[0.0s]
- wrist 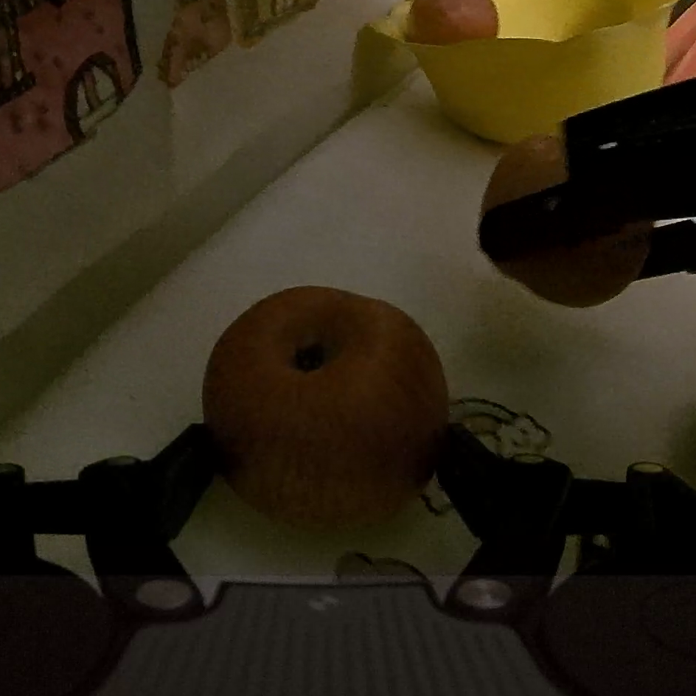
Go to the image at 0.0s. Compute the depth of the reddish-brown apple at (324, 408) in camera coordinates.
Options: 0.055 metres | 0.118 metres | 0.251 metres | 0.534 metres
0.118 metres
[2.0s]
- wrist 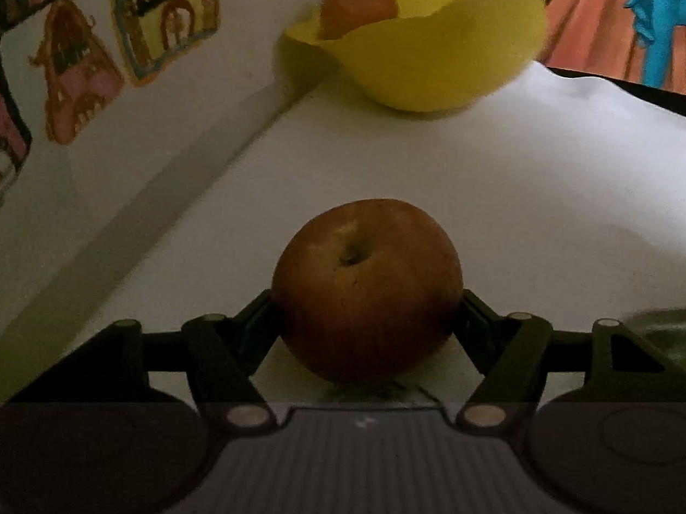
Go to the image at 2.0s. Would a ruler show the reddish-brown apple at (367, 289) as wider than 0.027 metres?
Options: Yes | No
Yes
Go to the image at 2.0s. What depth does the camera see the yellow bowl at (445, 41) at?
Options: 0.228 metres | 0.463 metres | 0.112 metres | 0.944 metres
0.228 metres
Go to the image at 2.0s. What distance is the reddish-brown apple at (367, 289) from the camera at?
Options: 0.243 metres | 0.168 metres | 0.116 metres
0.116 metres
